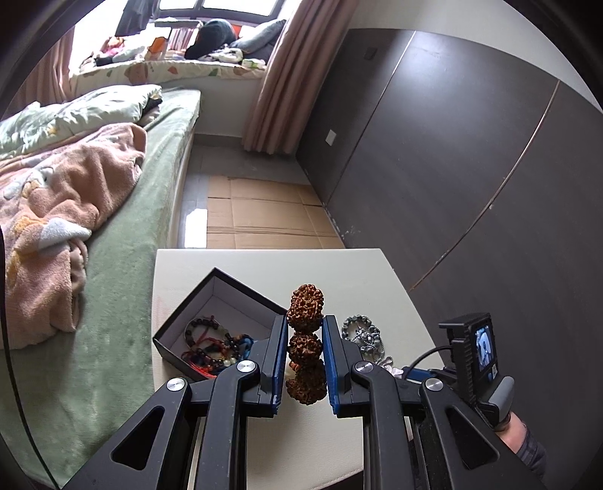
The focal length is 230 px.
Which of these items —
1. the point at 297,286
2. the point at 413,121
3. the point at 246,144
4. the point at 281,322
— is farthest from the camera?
the point at 246,144

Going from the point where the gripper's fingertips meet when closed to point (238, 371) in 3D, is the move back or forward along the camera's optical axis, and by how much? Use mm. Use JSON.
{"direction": "back", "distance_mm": 54}

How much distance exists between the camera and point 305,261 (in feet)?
1.32

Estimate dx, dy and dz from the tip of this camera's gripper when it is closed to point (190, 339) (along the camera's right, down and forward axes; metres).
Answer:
(-0.133, 0.057, 0.110)

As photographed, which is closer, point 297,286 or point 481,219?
point 297,286

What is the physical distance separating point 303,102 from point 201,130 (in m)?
0.77

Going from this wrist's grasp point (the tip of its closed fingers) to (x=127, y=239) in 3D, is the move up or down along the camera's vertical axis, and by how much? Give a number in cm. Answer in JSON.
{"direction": "up", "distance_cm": 7.1}

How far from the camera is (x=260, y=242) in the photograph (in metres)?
1.03

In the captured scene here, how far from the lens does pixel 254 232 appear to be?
106.0cm

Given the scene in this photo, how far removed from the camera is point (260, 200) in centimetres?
123.7

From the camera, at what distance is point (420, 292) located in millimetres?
779

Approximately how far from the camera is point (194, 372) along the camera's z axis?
0.18 meters

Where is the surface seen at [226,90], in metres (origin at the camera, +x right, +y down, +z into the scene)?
(-0.527, -1.176, 1.207)

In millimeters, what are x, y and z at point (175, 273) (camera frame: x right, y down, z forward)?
(-182, 16, 297)

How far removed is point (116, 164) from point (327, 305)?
0.48 meters

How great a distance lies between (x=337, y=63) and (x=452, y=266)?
1.50 metres

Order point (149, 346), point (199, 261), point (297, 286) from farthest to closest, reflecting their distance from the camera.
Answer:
1. point (297, 286)
2. point (199, 261)
3. point (149, 346)

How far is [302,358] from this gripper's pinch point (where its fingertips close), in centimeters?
2.8

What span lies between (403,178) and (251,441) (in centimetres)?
95.3

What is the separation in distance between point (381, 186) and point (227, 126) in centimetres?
123.4

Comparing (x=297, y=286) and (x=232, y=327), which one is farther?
(x=297, y=286)

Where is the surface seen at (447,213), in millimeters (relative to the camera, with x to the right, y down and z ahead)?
(489, -164, 663)

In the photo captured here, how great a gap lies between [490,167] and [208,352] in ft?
2.71

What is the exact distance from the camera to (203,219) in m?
1.01

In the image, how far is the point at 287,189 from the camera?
1409 mm

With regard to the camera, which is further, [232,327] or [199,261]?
[199,261]

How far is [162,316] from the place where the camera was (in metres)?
0.25
